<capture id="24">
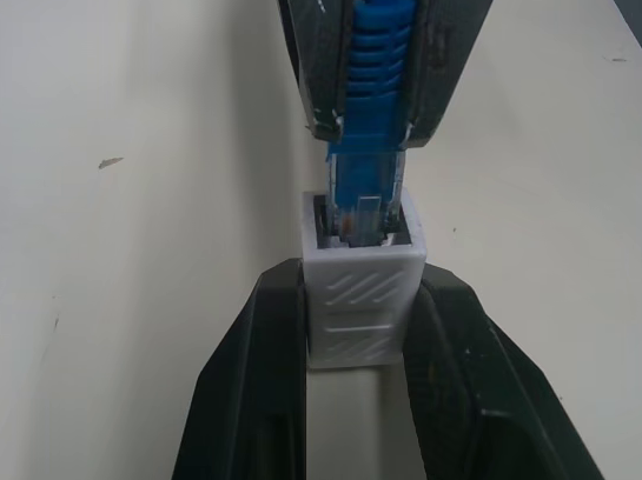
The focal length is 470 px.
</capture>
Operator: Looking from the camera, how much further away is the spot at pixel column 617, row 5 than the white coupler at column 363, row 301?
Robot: 7.8 cm.
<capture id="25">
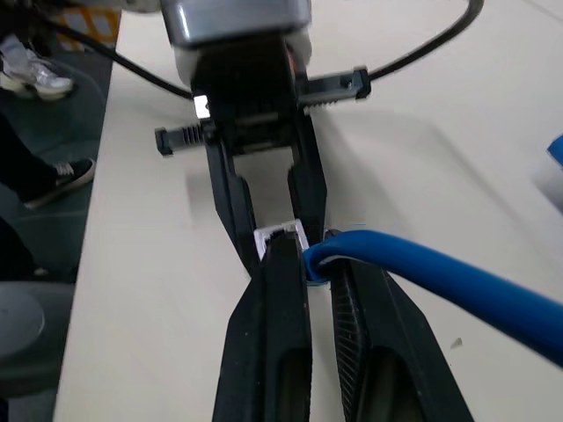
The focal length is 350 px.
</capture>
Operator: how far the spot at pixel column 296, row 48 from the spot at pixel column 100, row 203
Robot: 13.5 cm.
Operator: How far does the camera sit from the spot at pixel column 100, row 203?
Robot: 19.4 cm.
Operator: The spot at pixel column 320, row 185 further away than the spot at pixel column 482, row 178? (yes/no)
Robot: No.
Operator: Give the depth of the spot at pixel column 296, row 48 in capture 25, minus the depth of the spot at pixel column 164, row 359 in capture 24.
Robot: 4.2 cm.
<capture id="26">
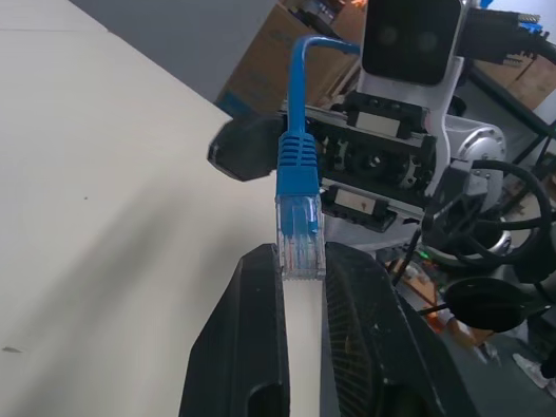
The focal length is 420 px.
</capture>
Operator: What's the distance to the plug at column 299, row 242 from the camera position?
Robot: 9.9 cm.
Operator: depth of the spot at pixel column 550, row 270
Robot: 32.7 cm.
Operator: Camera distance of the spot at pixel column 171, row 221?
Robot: 31.8 cm.
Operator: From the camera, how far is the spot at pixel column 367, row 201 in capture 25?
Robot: 18.7 cm.
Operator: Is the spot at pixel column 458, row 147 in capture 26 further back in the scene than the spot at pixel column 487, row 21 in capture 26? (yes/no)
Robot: Yes.
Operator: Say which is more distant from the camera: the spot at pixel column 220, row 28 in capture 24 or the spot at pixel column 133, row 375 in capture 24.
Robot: The spot at pixel column 220, row 28 in capture 24.
